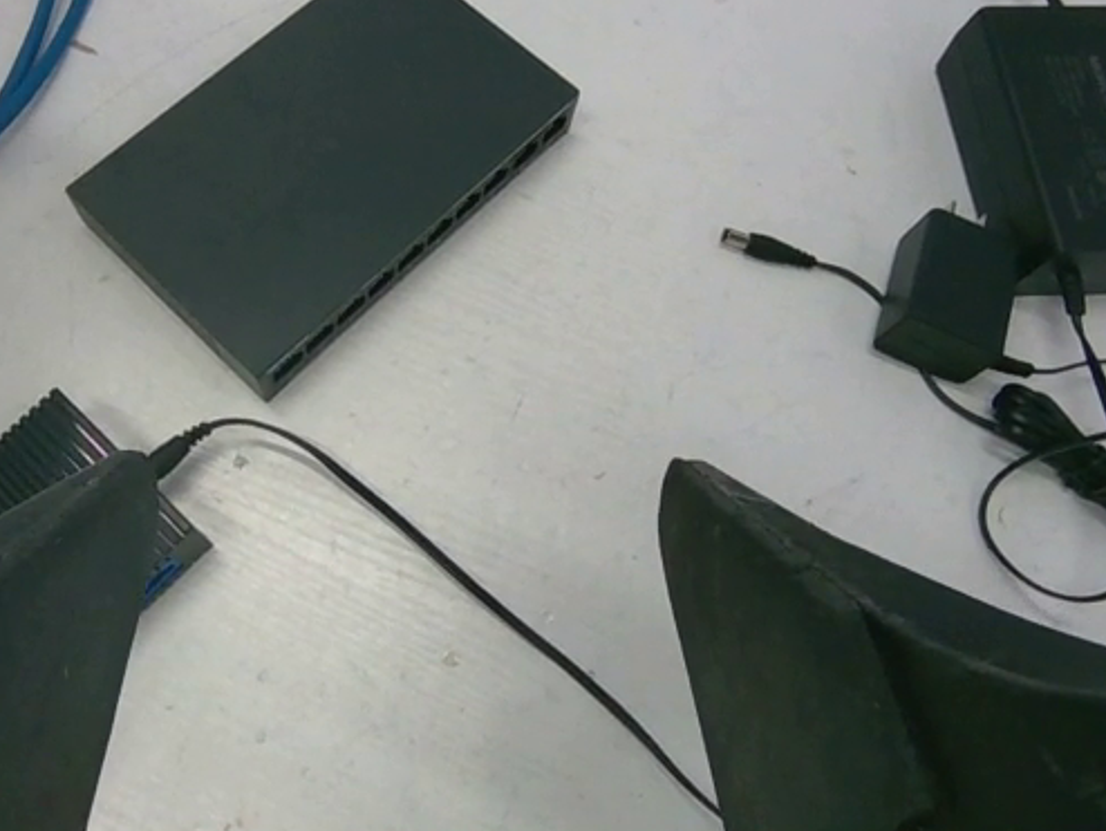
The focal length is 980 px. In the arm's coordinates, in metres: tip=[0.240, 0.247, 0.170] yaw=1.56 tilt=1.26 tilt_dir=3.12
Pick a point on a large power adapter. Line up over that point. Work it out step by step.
Large power adapter: pixel (1062, 124)
Where the gripper would land: (403, 620)
Offset right in the picture ≈ 0.234 m
Offset up in the picture ≈ 0.168 m
Picture right, in the arm's axes = (cos(yaw), sin(yaw)) = (cos(1.56), sin(1.56)) = (0.011, 1.000)
Picture up, in the arm's axes = (-sin(yaw), cos(yaw)) = (-1.000, 0.011)
Move = offset right × picture right + offset up × picture up = 0.234 × (0.011, 1.000) + 0.168 × (-1.000, 0.011) = (-0.165, 0.236) m
New position = tip + move = (0.240, 0.247) + (-0.165, 0.236) = (0.075, 0.483) m
Distance to move = √((-0.165)² + 0.236²) = 0.288 m
Lined up before the move (within 0.02 m)? 0.288 ≥ 0.02, so no
